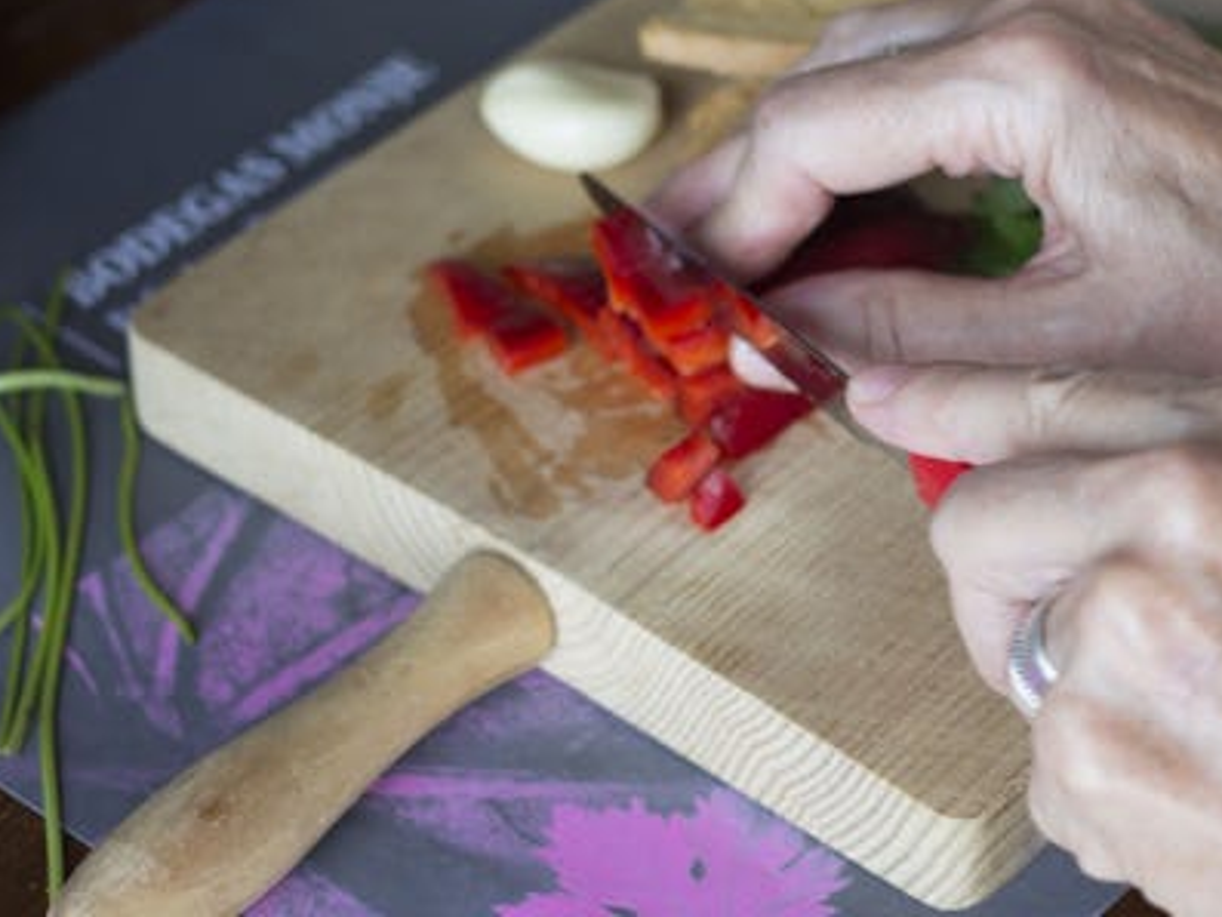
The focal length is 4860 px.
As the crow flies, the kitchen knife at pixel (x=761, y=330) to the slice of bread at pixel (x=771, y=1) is 12 cm.
